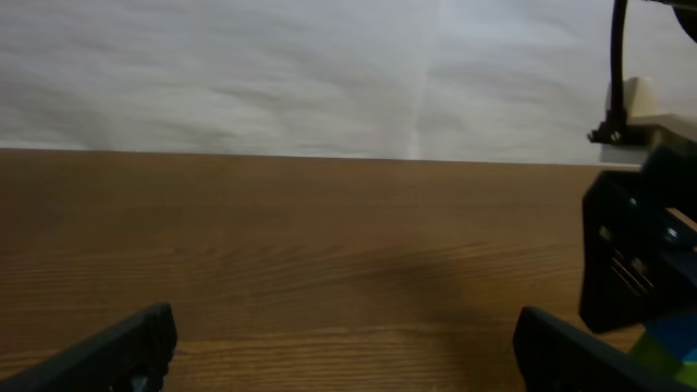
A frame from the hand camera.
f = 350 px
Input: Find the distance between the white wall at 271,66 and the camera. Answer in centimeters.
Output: 56.8 centimeters
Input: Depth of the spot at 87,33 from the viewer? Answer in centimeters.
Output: 50.5 centimeters
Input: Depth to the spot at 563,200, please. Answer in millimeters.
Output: 597 millimeters
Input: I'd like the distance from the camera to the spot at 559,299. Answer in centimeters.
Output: 38.2 centimeters
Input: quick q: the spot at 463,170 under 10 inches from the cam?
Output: no
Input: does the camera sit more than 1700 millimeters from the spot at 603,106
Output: no
